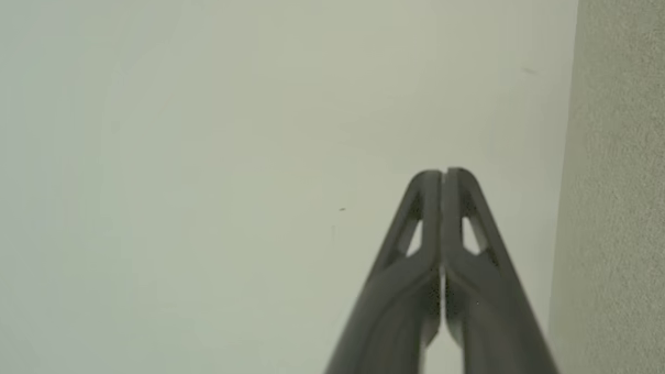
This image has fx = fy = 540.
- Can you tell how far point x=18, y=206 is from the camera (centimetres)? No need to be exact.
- About 57 cm from the camera.
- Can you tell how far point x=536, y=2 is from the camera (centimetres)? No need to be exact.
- About 47 cm from the camera.
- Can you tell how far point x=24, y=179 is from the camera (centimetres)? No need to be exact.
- About 56 cm from the camera.
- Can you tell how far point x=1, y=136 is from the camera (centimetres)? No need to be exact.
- About 56 cm from the camera.
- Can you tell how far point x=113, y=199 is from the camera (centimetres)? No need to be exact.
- About 56 cm from the camera.
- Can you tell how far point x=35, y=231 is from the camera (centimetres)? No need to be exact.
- About 58 cm from the camera.
